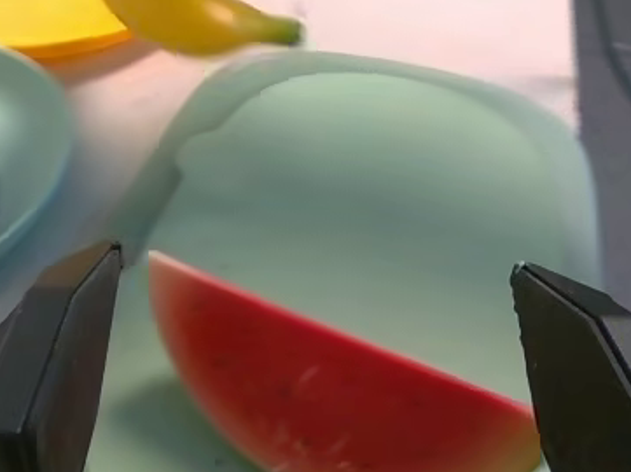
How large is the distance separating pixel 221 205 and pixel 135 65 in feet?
0.423

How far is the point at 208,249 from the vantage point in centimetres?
28.9

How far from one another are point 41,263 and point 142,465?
0.106 meters

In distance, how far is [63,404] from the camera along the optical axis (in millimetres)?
88

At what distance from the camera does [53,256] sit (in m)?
0.281

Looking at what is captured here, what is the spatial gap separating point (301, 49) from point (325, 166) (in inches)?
4.36

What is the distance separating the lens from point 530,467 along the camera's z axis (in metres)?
0.170

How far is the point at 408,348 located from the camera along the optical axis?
26.0 centimetres

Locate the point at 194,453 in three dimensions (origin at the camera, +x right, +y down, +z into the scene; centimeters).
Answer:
(-3.9, 7.0, 21.8)

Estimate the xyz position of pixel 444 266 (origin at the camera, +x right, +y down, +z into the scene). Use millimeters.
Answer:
(53, 13, 291)

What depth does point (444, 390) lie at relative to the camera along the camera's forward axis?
0.169 m

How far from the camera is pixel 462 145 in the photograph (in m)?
0.349

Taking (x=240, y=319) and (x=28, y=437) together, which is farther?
(x=240, y=319)

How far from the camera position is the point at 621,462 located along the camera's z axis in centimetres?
9.0

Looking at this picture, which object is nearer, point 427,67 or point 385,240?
point 385,240

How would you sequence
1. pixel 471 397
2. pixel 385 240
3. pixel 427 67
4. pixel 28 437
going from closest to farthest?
pixel 28 437, pixel 471 397, pixel 385 240, pixel 427 67

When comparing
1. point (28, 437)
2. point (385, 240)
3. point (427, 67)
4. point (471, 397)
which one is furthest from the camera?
point (427, 67)

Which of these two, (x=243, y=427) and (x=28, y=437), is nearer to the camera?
(x=28, y=437)

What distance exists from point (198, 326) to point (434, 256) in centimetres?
13.2

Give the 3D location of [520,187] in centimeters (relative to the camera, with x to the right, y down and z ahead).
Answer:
(9.4, -2.2, 32.7)

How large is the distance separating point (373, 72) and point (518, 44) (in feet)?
0.320

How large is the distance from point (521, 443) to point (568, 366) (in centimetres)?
6.8

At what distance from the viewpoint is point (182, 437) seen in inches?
8.72
